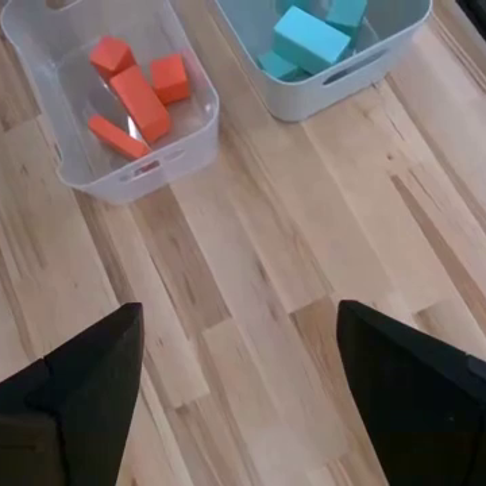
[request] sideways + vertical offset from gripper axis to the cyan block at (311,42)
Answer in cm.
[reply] Right 8.0 centimetres and up 8.6 centimetres.
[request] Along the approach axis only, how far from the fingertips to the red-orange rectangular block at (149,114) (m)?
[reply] ~0.317 metres.
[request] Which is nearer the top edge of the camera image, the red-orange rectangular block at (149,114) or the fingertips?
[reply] The red-orange rectangular block at (149,114).
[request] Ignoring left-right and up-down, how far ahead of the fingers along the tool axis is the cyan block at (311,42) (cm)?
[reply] ~31.4 centimetres.
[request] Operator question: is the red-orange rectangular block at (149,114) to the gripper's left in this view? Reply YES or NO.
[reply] YES.
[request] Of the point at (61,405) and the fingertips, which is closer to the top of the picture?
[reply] The fingertips.
